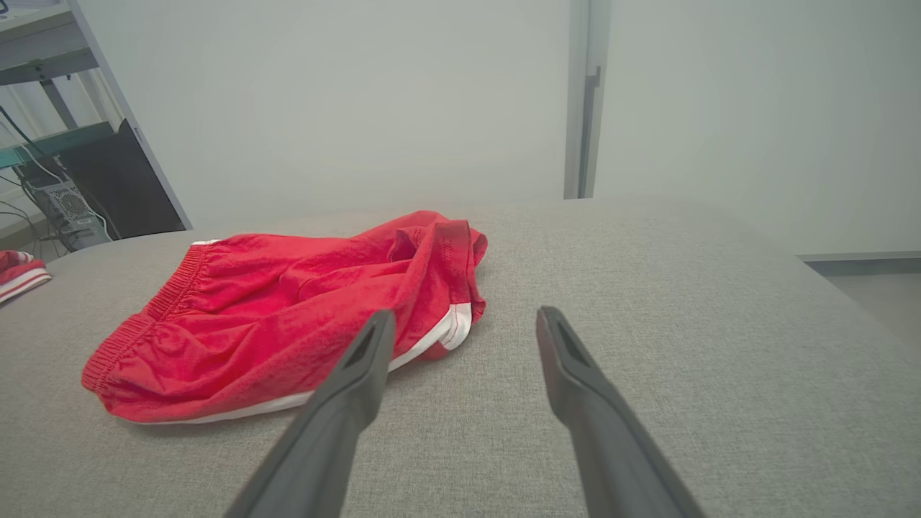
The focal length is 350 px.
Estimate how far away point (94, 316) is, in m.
0.353
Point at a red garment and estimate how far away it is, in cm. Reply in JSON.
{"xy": [225, 353], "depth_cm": 25.0}
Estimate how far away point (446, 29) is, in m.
0.651
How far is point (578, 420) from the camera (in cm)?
7.7
